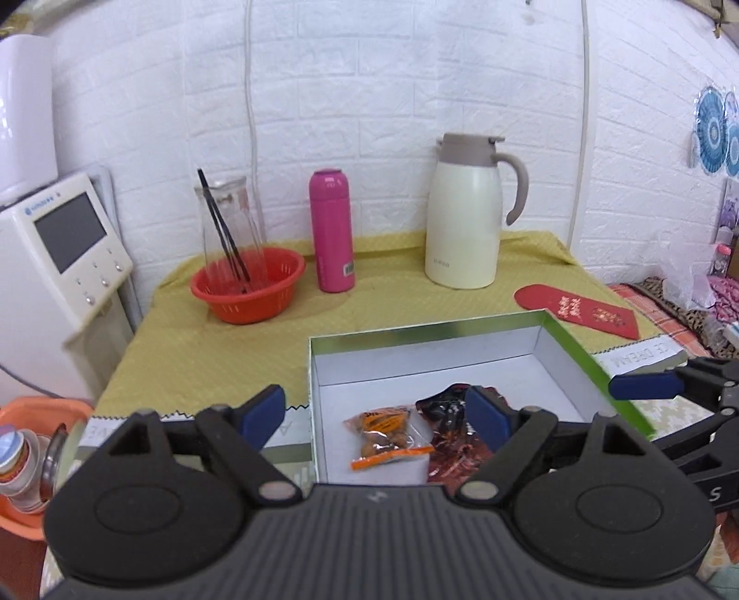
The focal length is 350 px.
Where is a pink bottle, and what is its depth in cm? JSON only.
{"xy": [331, 231], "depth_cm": 52.0}
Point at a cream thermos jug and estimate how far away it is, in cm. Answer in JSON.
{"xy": [467, 208], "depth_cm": 51.4}
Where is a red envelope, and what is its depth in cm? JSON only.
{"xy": [578, 309], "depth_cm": 50.5}
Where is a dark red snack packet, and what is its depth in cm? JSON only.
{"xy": [451, 441], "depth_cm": 28.9}
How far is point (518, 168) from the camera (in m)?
0.459
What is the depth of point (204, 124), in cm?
46.3
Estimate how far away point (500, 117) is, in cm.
55.0
